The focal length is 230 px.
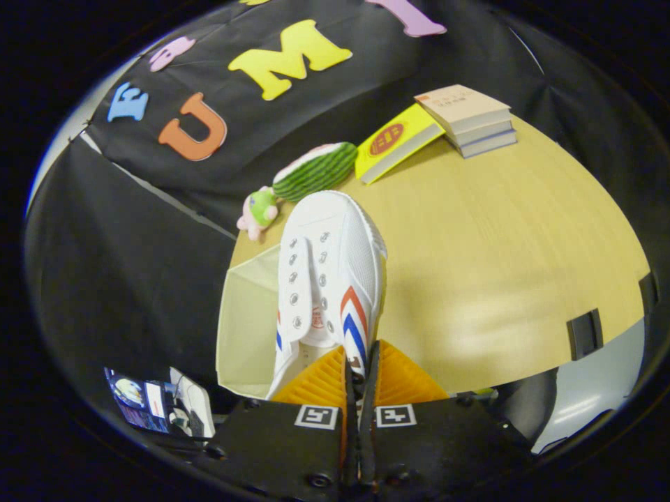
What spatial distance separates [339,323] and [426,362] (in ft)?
0.83

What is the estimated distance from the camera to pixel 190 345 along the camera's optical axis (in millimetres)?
933

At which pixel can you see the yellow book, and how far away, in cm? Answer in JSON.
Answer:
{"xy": [396, 143], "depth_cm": 48.3}

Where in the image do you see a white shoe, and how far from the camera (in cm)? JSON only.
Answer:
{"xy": [329, 272], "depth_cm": 14.4}

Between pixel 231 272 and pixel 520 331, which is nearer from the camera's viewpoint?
pixel 520 331

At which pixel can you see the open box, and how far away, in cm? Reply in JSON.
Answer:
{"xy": [249, 328], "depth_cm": 42.3}

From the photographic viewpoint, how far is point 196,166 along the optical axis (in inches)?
30.08

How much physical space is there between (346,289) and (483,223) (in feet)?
1.17

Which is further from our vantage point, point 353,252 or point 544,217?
point 544,217

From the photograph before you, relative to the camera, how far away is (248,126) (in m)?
0.65

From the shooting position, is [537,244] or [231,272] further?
[231,272]

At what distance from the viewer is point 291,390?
0.09m

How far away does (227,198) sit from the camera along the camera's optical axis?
36.79 inches

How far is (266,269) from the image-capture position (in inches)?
16.59

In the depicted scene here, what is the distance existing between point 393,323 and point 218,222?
1050mm

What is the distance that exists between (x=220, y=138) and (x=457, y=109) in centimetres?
79.4

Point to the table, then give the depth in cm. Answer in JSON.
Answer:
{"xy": [500, 251], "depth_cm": 30.6}

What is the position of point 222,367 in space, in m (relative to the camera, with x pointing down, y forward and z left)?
(0.246, 0.328, 0.219)

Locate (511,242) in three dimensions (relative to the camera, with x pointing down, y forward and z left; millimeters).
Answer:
(-17, 299, -300)

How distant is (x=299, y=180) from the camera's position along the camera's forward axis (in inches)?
23.73

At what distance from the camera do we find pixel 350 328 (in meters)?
0.12
